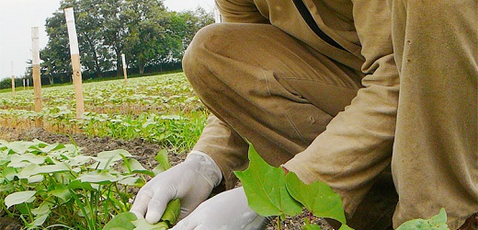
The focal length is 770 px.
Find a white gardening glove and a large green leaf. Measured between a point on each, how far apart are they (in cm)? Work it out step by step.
White gardening glove: pixel (178, 187), depth ≈ 148.0 cm
Large green leaf: pixel (267, 189), depth ≈ 112.7 cm
Offset in the image plane ≈ 16.1 cm
Depth offset = 148.0 - 112.7 = 35.3 cm
Straight-line distance = √(offset in the image plane² + depth offset²) = √(16.1² + 35.3²) = 38.8 cm
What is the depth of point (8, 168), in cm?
165.4
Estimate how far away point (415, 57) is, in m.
1.154
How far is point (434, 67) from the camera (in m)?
1.153
